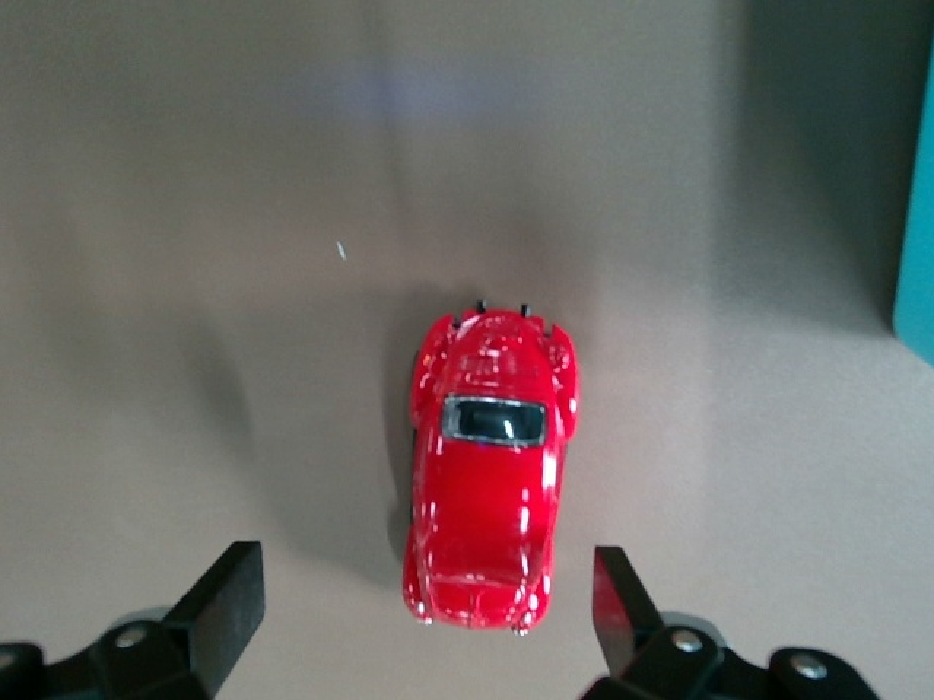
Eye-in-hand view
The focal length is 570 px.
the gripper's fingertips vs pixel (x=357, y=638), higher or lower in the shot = higher
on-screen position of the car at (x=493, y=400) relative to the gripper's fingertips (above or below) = above
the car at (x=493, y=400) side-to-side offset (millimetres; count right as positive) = 16
